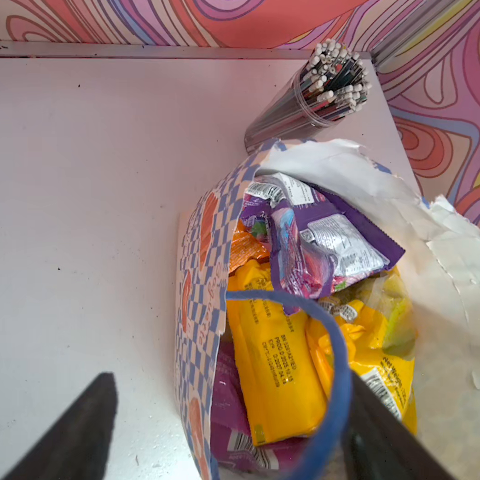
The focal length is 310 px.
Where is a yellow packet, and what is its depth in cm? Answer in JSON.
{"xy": [284, 397], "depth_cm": 23.1}
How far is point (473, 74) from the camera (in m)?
0.597
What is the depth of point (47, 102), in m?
0.405
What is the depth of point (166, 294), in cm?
40.4
